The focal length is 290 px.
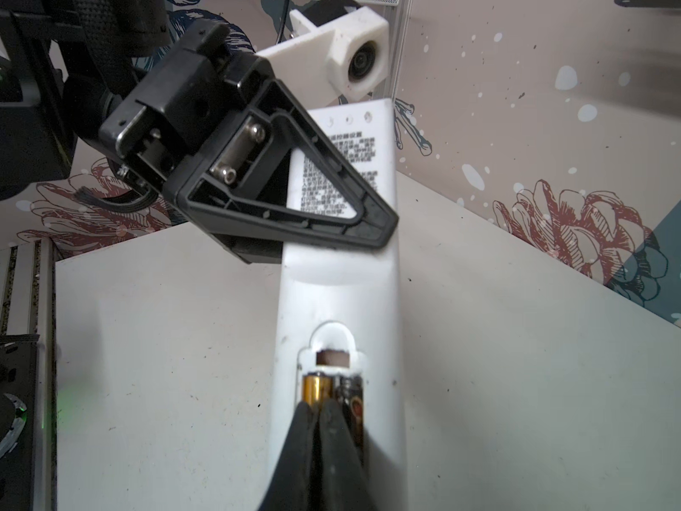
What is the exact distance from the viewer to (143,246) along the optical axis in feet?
1.480

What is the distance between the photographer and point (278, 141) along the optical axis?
121 millimetres

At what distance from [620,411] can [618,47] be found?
45.1cm

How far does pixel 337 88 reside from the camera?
0.166 meters

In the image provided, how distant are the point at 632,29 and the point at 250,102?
0.573m

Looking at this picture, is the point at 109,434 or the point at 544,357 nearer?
the point at 109,434

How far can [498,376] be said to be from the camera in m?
0.354

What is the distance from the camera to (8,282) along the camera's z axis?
0.375 m

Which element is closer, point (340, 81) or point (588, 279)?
point (340, 81)

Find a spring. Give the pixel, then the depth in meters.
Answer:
[346, 381], 0.097 meters

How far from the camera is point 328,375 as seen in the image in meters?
0.098

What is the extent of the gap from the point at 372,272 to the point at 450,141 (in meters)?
0.639

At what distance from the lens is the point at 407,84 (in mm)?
685

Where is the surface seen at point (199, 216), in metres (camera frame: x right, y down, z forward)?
(-0.056, -0.015, 0.109)

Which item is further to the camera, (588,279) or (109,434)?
(588,279)

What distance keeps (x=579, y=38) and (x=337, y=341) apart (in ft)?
1.981

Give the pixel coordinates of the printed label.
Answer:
(326, 185)

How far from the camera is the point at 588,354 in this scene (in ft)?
1.286

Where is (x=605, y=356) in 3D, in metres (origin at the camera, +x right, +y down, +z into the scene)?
(0.333, 0.119, 0.393)
